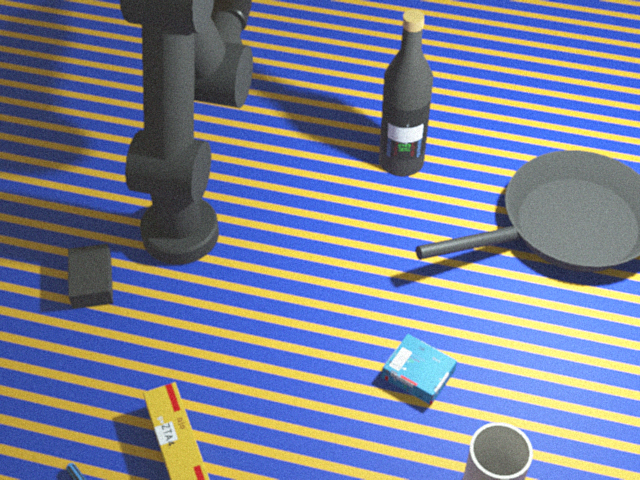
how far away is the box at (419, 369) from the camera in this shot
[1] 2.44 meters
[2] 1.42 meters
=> 2
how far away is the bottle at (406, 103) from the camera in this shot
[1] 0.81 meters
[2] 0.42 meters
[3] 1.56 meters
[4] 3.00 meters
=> 3
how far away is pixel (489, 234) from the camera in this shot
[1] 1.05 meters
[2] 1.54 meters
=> 2
